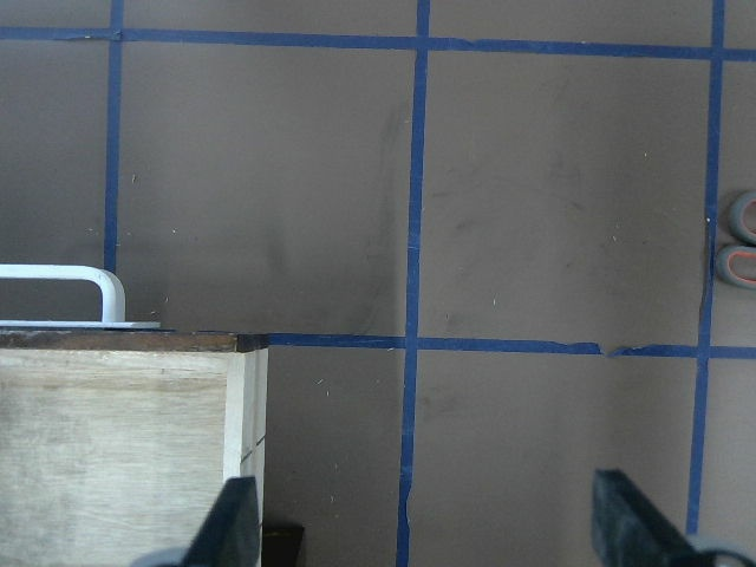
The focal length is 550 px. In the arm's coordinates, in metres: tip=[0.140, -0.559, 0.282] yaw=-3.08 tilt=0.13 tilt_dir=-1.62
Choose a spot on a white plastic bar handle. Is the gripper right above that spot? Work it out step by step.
White plastic bar handle: at (113, 298)
Going straight down, the gripper lands at: (394, 364)
Offset right in the image ≈ -0.157 m
Offset up in the image ≈ 0.058 m
Image right, in the arm's axes = (cos(yaw), sin(yaw)) = (cos(-3.08), sin(-3.08)) = (-0.998, -0.062)
Image up, in the arm's axes = (-sin(yaw), cos(yaw)) = (0.062, -0.998)
Move = offset right × image right + offset up × image up = -0.157 × (-0.998, -0.062) + 0.058 × (0.062, -0.998) = (0.160, -0.048) m
Target = tip + move = (0.140, -0.559) + (0.160, -0.048) = (0.300, -0.607) m
Distance to move = √(0.160² + (-0.048)²) = 0.167 m
Lined up (within 0.02 m)? 0.167 ≥ 0.02, so no
